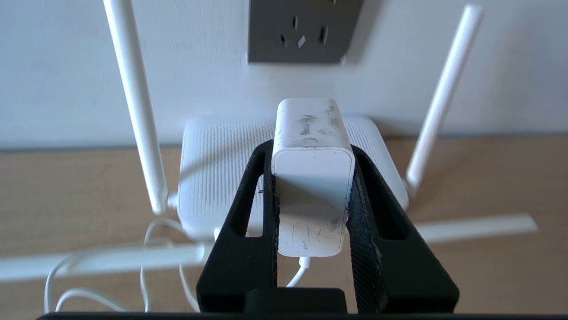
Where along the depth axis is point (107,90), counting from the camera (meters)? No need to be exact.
0.26 m
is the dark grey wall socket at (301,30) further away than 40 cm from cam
no
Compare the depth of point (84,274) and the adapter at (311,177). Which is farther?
point (84,274)
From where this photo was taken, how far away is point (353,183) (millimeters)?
106 mm
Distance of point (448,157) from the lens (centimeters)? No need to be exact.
33 cm
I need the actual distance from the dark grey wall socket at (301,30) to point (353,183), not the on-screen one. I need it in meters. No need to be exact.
0.18 m
